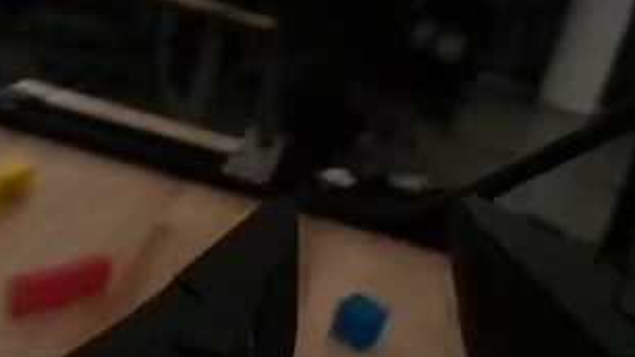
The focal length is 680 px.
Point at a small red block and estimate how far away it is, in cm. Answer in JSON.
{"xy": [46, 289], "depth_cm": 45.8}
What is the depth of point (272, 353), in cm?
8.1
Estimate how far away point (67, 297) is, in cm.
47.1
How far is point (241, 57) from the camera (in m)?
3.334
